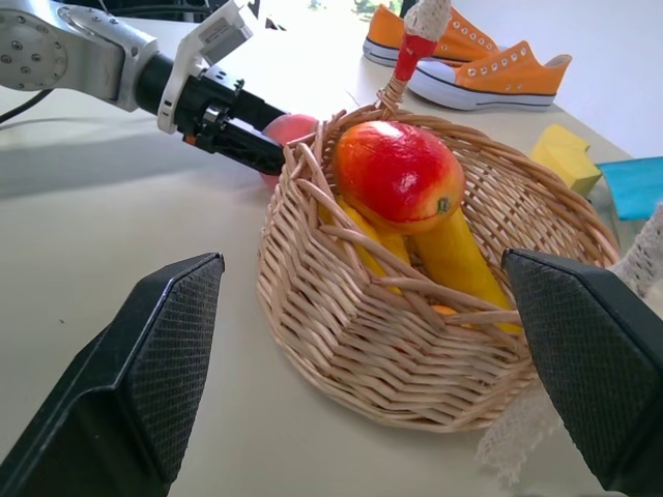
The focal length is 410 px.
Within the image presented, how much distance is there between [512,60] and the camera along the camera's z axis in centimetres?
61.1

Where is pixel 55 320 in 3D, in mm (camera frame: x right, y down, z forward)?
(-154, 41, 230)

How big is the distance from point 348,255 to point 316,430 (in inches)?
4.08

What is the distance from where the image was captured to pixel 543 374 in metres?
0.086

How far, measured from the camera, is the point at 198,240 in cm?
29.7

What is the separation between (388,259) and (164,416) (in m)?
0.114

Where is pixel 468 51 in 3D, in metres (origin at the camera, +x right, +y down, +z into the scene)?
(0.236, -0.326, 0.670)

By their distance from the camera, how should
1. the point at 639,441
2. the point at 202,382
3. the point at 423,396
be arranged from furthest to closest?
the point at 423,396
the point at 202,382
the point at 639,441

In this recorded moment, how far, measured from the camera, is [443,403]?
8.10 inches

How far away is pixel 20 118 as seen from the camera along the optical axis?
35.5 cm

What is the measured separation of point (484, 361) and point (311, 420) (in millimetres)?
98

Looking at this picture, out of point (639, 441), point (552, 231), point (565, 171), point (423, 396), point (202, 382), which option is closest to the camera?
point (639, 441)

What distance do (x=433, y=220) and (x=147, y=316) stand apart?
0.170 meters

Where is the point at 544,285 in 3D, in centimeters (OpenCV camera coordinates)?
(4.6, 0.8, 8.5)

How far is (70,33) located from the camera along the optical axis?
268mm

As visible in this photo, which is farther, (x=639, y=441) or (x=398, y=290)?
(x=398, y=290)

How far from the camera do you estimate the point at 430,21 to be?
237 mm

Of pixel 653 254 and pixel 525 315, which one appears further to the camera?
pixel 653 254

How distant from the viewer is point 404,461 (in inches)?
8.40

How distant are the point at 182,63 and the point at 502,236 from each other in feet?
0.872

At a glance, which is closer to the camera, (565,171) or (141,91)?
(141,91)

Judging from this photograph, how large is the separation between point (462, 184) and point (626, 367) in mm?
173

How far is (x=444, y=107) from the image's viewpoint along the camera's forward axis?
1.967 feet
